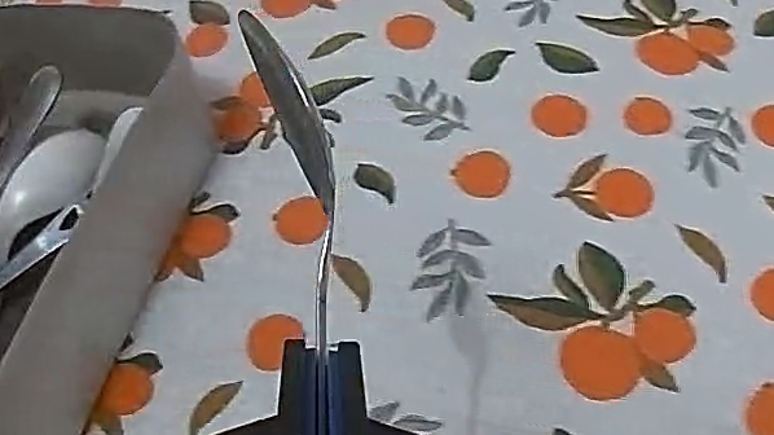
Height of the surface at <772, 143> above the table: 0.000 meters
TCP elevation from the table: 0.111 meters
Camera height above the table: 0.233 meters
